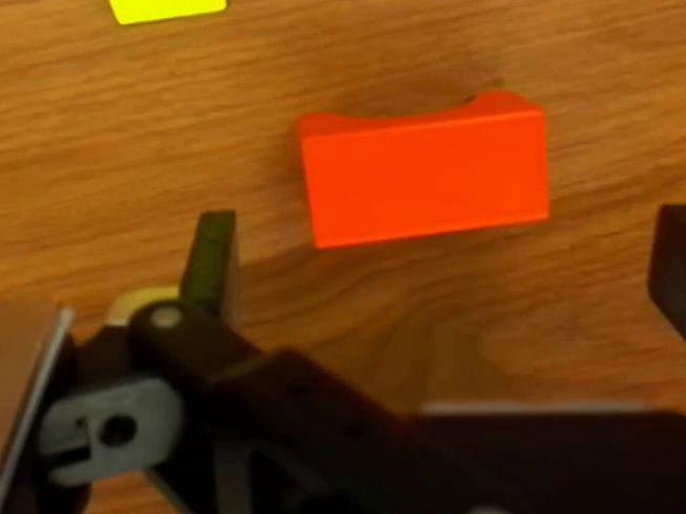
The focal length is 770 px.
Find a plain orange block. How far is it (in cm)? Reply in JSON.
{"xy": [437, 172], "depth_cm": 19.1}
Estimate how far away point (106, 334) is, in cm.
11.7
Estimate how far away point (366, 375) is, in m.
0.243
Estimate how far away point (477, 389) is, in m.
0.248
